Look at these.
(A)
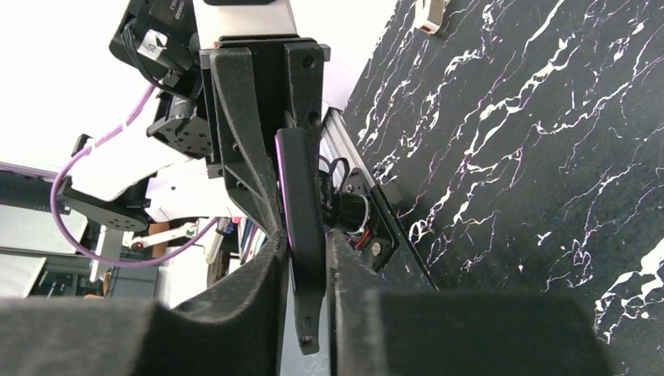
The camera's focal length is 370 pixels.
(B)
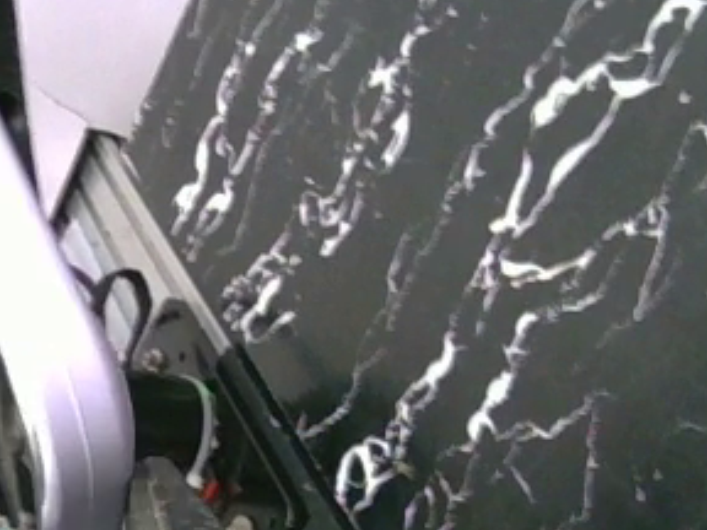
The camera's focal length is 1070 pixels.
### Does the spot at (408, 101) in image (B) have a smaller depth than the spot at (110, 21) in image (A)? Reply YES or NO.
YES

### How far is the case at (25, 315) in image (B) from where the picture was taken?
12 cm

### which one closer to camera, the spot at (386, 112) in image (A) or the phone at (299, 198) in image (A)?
The phone at (299, 198) in image (A)

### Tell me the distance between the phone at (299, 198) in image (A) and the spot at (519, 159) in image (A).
31 cm

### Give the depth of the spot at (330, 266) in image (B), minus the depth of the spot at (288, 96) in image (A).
31 cm

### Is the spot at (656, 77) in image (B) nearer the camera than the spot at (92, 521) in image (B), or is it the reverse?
The spot at (92, 521) in image (B)

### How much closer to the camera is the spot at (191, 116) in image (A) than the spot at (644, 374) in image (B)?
5 cm

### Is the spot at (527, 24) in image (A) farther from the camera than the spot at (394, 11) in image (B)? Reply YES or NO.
NO

